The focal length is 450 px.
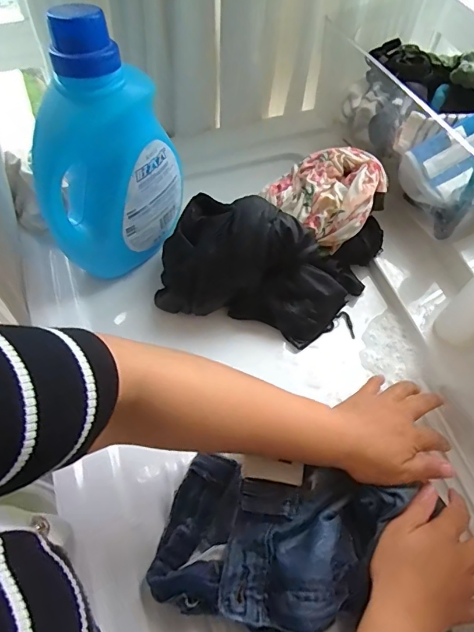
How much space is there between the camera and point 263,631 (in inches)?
15.90

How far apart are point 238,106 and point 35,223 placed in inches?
14.77

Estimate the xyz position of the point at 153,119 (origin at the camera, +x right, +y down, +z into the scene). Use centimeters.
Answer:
(-9.0, -21.1, 47.4)

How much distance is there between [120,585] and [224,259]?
32.6 centimetres

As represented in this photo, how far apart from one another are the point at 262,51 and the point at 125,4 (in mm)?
214

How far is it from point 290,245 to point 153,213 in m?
0.179

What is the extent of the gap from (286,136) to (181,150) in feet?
0.593

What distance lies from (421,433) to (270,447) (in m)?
0.166

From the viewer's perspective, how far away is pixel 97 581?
1.395 feet

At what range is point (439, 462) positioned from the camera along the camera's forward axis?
429 mm

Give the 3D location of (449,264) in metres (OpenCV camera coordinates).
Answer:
(0.328, -0.079, 0.672)

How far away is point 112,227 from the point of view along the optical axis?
20.81 inches

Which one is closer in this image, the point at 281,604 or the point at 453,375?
the point at 281,604

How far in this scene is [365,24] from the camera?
66.2 cm

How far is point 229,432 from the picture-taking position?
362 mm

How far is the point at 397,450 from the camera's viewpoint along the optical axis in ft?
1.357

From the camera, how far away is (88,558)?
17.05 inches

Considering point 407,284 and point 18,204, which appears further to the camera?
point 407,284

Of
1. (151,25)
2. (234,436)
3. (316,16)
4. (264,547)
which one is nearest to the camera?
(234,436)

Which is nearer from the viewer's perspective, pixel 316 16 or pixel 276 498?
pixel 276 498

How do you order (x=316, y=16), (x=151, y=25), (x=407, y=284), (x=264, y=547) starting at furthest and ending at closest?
(x=407, y=284), (x=316, y=16), (x=151, y=25), (x=264, y=547)

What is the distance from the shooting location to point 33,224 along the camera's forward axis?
2.128 feet

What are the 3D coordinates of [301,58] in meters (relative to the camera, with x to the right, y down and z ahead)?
(0.102, -0.410, 0.681)
